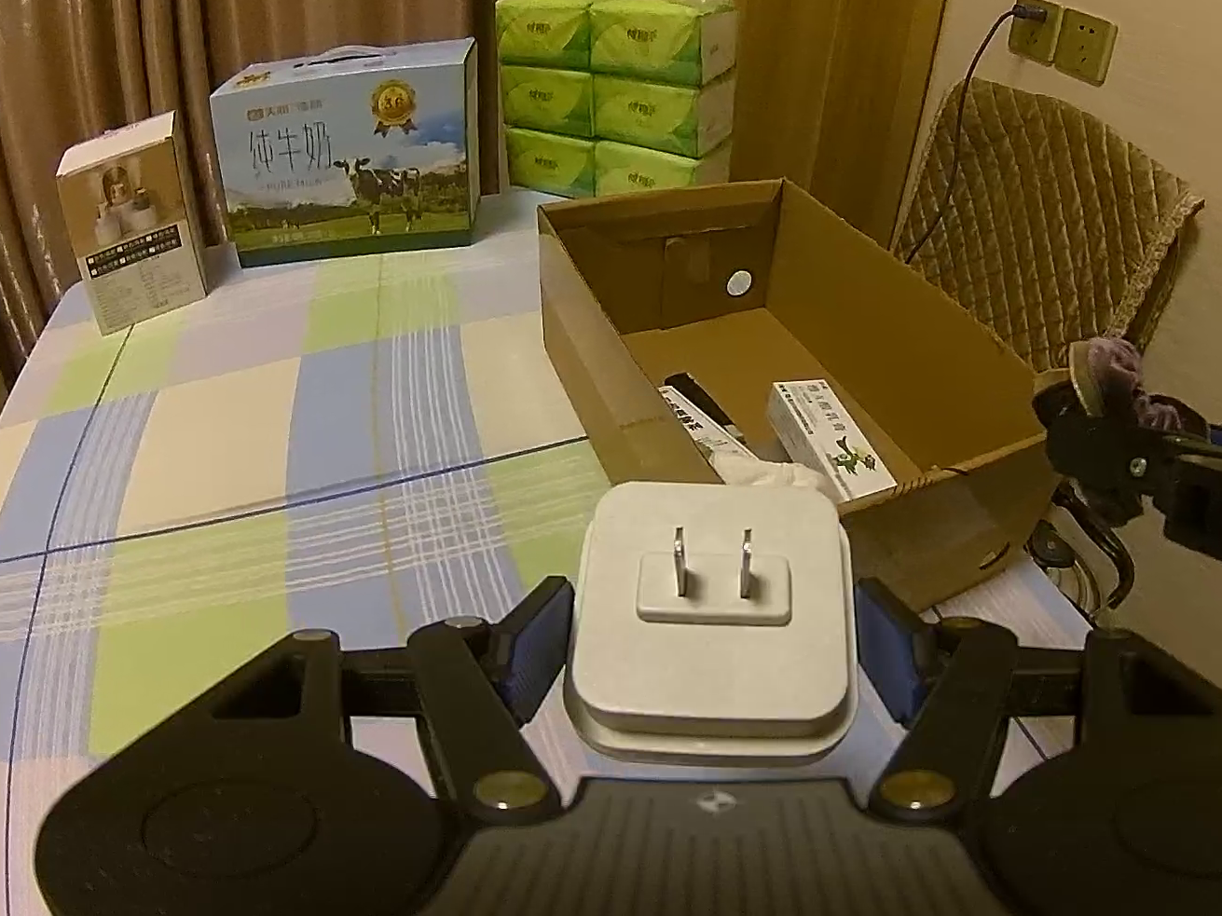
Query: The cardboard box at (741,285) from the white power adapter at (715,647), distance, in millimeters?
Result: 506 millimeters
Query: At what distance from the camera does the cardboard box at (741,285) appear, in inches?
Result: 23.7 inches
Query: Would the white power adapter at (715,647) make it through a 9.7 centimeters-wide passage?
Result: Yes
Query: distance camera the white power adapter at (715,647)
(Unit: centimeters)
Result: 12.3 centimeters
